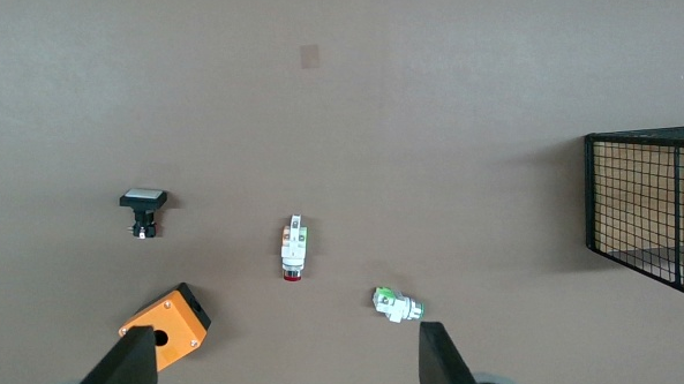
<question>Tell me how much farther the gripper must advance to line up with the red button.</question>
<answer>39.4 centimeters</answer>
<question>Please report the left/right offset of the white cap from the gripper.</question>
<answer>21.0 centimeters to the left</answer>
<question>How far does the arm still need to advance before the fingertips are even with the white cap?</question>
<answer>39.4 centimeters</answer>
